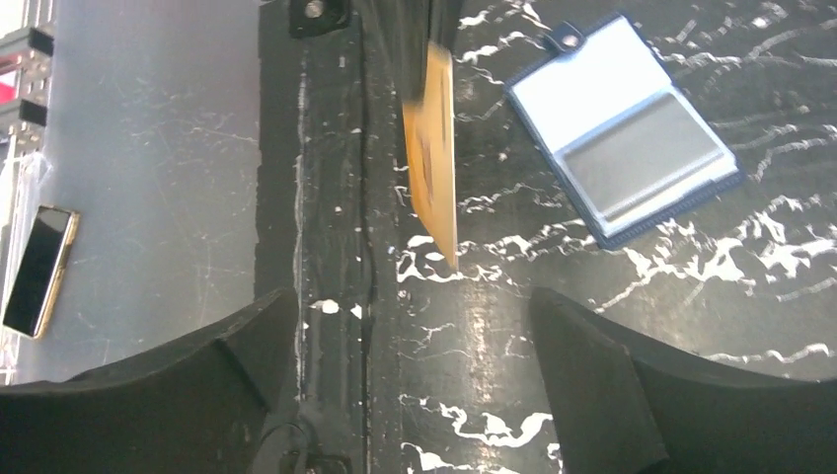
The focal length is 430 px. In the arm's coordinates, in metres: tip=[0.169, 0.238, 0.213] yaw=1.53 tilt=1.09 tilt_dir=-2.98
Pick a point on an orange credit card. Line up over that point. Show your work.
Orange credit card: pixel (435, 167)
Where the gripper would land: (503, 307)
Gap right in the image ≈ 0.005 m (measured in the arm's xy plane; from this camera angle, the point appears left of the landing spot)
Gap up in the image ≈ 0.049 m
Image right, in the arm's axes = (cos(yaw), sin(yaw)) = (cos(1.53), sin(1.53)) = (0.041, 0.999)
Image up, in the arm's axes = (-sin(yaw), cos(yaw)) = (-0.999, 0.041)
Move = gap right * image right + gap up * image up = 0.005 * (0.041, 0.999) + 0.049 * (-0.999, 0.041) = (-0.049, 0.007) m
Goal = tip + move = (0.169, 0.238) + (-0.049, 0.007) = (0.120, 0.245) m
Distance to move = sqrt((-0.049)^2 + 0.007^2) = 0.049 m
Lined up before the move (within 0.02 m)? 0.049 >= 0.02, so no
